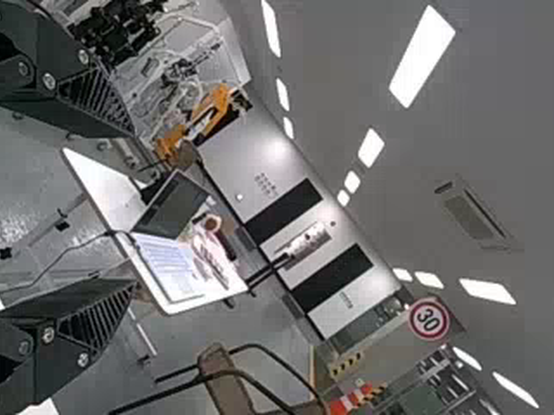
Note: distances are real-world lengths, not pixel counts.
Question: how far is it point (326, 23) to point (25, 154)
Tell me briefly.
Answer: About 10.5 ft.

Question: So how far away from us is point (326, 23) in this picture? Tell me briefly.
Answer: 13.2 ft from the camera.

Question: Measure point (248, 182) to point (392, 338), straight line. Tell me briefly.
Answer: Straight line: 14.5 ft.

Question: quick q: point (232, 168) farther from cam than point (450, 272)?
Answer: Yes

